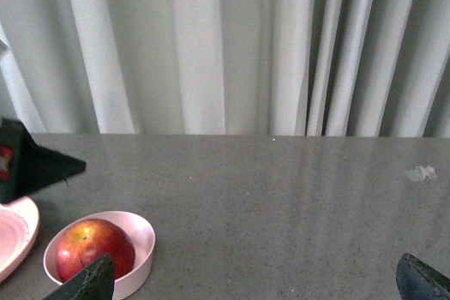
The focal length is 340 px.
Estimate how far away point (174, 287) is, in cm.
38.5
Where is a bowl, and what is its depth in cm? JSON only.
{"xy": [138, 229], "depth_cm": 42.9}
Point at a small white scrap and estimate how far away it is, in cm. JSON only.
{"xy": [420, 173], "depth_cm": 60.4}
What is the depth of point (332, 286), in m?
0.386
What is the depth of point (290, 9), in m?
0.578
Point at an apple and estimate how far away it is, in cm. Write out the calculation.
Pixel: (93, 237)
Edge pixels: (56, 251), (133, 247)
Size in pixels = √((133 - 56)² + (251 - 247)²) = 77 px
Physical size ≈ 7.8 cm
Depth = focal length · physical size / size in pixels = 340 · 7.8 / 77 = 34.4 cm
